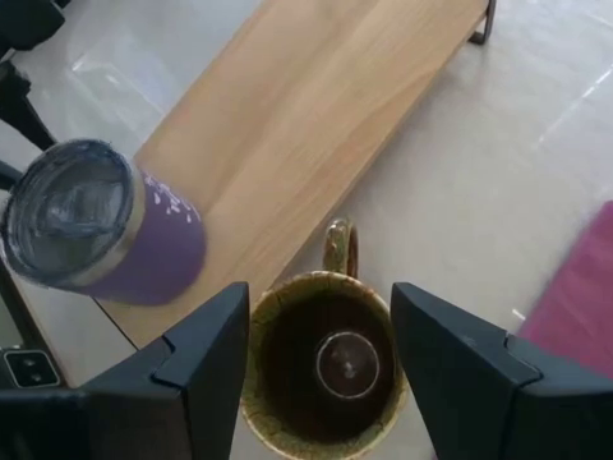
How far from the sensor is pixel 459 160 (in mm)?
358

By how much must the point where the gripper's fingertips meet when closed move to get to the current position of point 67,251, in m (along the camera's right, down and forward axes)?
(-0.154, -0.005, 0.140)

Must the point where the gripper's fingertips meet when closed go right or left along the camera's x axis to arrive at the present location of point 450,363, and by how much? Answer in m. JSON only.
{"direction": "right", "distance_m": 0.020}

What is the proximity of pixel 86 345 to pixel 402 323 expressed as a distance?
0.391 meters

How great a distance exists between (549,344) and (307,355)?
0.175 metres

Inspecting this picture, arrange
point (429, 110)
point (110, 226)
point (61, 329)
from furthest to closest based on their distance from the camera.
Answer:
point (61, 329)
point (429, 110)
point (110, 226)

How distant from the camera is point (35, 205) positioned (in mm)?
264

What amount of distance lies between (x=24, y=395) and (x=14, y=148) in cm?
60.3

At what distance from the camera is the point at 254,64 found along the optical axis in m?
0.388

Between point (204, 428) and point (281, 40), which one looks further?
point (281, 40)

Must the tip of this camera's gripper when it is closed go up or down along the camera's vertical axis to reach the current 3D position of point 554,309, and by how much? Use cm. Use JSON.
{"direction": "down", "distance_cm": 4.0}

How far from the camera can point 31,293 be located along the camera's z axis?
0.432 metres

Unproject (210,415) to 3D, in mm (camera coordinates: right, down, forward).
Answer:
(-16, 30, 68)

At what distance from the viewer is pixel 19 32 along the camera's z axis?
0.229 m

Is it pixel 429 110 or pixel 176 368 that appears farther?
pixel 429 110

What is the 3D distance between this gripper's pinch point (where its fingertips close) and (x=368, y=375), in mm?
216

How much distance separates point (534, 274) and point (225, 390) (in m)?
0.303

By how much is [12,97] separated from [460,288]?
34.4 cm

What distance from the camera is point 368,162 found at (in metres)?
0.323

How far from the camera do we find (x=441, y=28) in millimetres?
336

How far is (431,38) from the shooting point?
336 mm

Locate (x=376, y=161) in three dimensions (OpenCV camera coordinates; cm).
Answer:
(6.2, -6.1, 37.6)

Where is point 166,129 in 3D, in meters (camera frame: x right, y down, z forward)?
(-0.135, -0.096, 0.395)

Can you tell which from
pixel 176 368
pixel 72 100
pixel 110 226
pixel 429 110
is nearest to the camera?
pixel 176 368

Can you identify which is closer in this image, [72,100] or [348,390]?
[348,390]

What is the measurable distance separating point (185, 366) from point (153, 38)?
0.541 m

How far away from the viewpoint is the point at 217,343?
0.233 feet
